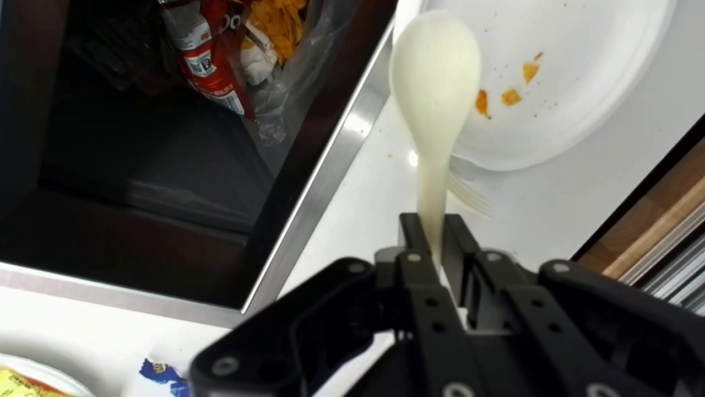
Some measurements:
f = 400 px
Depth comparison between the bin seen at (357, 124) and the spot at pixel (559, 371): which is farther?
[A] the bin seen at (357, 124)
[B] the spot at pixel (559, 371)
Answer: [A] the bin seen at (357, 124)
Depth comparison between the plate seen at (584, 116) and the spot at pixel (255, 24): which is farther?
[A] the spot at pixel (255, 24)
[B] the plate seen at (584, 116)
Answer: [A] the spot at pixel (255, 24)
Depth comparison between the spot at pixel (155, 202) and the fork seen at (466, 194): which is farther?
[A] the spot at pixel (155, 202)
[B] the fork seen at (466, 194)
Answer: [A] the spot at pixel (155, 202)
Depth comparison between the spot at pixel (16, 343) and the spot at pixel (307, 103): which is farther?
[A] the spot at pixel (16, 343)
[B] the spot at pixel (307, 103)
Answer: [B] the spot at pixel (307, 103)
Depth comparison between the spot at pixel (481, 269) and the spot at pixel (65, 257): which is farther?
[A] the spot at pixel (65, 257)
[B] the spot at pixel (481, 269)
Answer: [A] the spot at pixel (65, 257)
